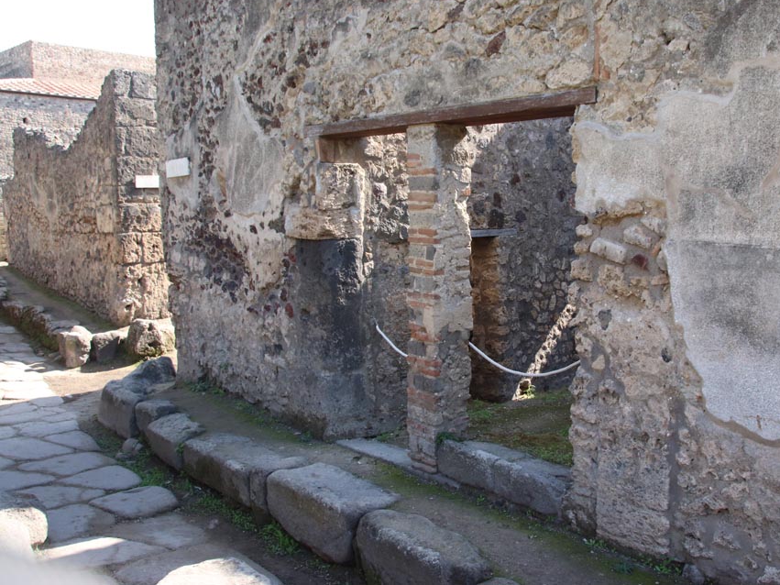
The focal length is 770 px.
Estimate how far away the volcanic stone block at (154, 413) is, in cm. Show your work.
Edges: (137, 427), (178, 406)
Actual size ≈ 33.0 cm
Apparent size = sqrt((178 - 137)^2 + (427 - 406)^2) = 46 px
Depth = focal length * actual size / apparent size = 770 * 33.0 / 46 = 552.4 cm
